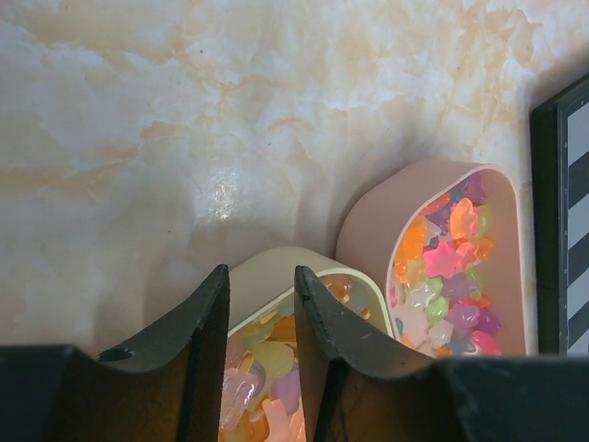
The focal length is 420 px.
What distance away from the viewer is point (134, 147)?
15.4cm

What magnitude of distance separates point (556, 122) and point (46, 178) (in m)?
0.29

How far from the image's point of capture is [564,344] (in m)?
0.37

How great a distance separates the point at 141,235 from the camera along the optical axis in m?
0.16

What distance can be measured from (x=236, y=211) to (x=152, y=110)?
5.7 cm

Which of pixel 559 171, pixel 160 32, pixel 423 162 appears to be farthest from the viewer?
pixel 559 171

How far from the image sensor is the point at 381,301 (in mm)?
187

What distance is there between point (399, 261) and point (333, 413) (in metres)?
0.16

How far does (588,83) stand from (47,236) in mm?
336

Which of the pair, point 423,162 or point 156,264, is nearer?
point 156,264

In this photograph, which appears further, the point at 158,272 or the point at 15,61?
the point at 158,272

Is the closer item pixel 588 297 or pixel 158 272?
pixel 158 272

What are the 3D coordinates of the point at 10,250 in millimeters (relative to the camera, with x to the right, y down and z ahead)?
(-100, 10, 138)

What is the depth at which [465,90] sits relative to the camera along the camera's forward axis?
0.25 m

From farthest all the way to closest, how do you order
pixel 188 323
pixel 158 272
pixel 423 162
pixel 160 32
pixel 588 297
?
pixel 588 297
pixel 423 162
pixel 158 272
pixel 160 32
pixel 188 323

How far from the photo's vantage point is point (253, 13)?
168 mm

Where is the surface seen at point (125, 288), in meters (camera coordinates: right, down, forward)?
(-0.069, 0.028, 0.165)

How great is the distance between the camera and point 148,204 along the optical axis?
16.2 cm

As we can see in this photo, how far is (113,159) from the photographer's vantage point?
0.494ft

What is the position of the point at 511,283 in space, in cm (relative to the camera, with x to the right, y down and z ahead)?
(13.2, 3.8, 26.2)

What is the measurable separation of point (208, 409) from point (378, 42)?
0.609 ft

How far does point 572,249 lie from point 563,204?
1.92 inches

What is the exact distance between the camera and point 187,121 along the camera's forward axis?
16.3 centimetres
